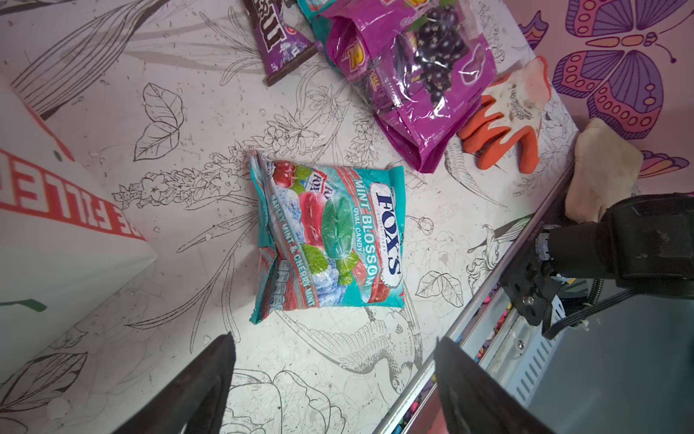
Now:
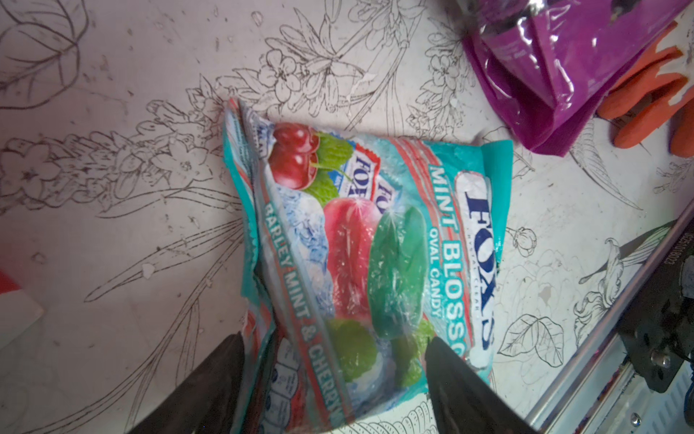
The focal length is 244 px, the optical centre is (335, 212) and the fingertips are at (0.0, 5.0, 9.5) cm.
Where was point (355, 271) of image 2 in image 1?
[314, 223]
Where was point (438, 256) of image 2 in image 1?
[359, 222]
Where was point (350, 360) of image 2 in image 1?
[314, 264]
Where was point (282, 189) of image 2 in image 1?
[279, 187]
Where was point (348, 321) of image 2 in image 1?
[312, 246]
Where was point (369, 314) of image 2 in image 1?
[323, 244]
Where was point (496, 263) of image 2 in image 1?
[399, 231]
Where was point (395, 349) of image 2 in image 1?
[338, 264]
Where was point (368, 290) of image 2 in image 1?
[322, 234]
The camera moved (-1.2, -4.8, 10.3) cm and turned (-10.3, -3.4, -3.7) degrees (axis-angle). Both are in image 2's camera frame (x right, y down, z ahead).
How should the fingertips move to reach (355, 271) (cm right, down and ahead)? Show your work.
In image 1: (314, 223)
Lens distortion: small
Corrected for the turn = (314, 223) rotated by (10.3, 3.4, 3.7) degrees = (329, 178)
Disparity in y = 178 - 271 = -93 px
Pixels from centre = 178 - 212 = -34 px
Depth = (focal length × move down - pixels from centre × move ahead) / disparity = (244 × (-4.8) - (-34) × 10.3) / (-93) = (-1171.2 - (-350.2)) / (-93) = -821 / (-93) = 8.8 cm
Right of the camera = (x - centre x) × depth / focal length = (355 - 335) × 8.8 / 244 = 0.7 cm
Down from the camera = (y - centre y) × depth / focal length = (271 - 212) × 8.8 / 244 = 2.1 cm
From the fingertips = (right, down, depth) - fingertips = (0.7, 2.1, 8.8) - (0.0, 5.0, 9.5) = (0.7, -2.9, -0.7) cm
Between the fingers? no
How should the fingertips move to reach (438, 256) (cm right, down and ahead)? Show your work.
In image 1: (359, 222)
Lens distortion: small
Corrected for the turn = (359, 222) rotated by (10.3, 3.4, 3.7) degrees = (375, 180)
Disparity in y = 180 - 256 = -76 px
Pixels from centre = 180 - 212 = -32 px
Depth = (focal length × move down - pixels from centre × move ahead) / disparity = (244 × (-4.8) - (-32) × 10.3) / (-76) = (-1171.2 - (-329.6)) / (-76) = -841.6 / (-76) = 11.1 cm
Right of the camera = (x - centre x) × depth / focal length = (438 - 335) × 11.1 / 244 = 4.7 cm
Down from the camera = (y - centre y) × depth / focal length = (256 - 212) × 11.1 / 244 = 2.0 cm
From the fingertips = (right, down, depth) - fingertips = (4.7, 2.0, 11.1) - (0.0, 5.0, 9.5) = (4.7, -3.0, 1.6) cm
Between the fingers? no
